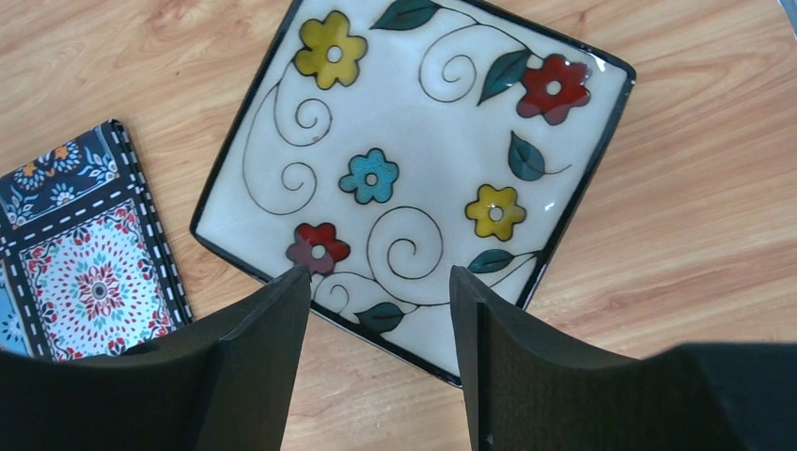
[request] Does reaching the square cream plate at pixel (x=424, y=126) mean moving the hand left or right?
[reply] right
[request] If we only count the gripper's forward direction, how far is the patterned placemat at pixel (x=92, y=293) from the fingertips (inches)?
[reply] 2.6
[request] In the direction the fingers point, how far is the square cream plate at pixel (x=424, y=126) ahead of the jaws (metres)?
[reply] 0.127
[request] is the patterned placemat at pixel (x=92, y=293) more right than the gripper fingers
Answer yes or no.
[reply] no
